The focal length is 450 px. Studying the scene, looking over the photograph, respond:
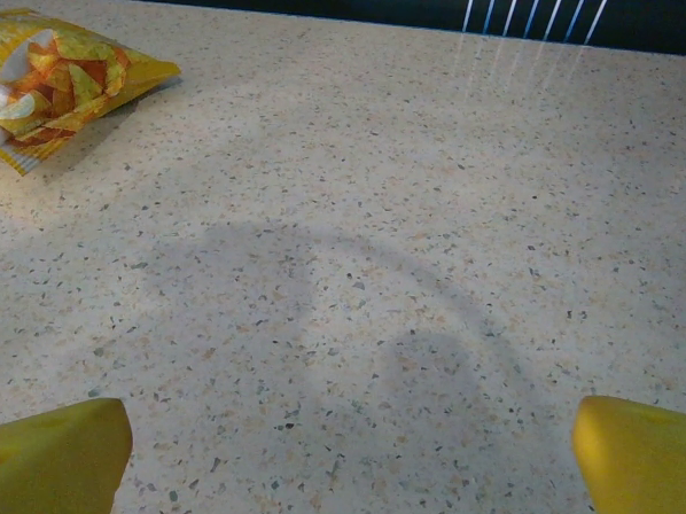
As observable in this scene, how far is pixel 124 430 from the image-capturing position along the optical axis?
0.306ft

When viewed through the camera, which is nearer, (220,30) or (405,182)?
(405,182)

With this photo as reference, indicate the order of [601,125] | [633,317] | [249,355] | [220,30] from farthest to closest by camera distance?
[220,30] → [601,125] → [633,317] → [249,355]

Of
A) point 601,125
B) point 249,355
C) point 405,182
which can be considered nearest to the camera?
point 249,355

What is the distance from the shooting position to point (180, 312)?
0.191 meters

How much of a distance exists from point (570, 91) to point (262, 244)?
0.861ft

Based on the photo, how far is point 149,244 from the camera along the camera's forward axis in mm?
214

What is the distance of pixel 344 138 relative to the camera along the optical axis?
27.6 centimetres

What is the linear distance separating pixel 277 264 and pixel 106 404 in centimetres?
12.7

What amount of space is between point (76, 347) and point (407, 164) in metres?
0.190

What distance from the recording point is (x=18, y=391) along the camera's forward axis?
0.166 meters

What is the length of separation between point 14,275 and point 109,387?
3.05 inches

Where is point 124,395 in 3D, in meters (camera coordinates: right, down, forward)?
(-0.082, 0.052, 0.167)

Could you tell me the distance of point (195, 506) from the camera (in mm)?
145

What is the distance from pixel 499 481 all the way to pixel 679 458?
0.331 feet

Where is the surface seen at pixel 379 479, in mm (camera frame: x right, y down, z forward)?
(12, 76, 153)

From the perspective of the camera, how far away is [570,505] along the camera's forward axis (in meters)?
0.150

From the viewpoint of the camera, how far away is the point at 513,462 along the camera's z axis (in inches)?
6.23

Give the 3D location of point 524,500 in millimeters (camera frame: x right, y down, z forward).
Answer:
(61, 82, 151)

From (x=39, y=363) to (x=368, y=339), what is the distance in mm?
130

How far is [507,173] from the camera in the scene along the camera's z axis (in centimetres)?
26.2

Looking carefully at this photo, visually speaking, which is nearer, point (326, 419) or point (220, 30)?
point (326, 419)
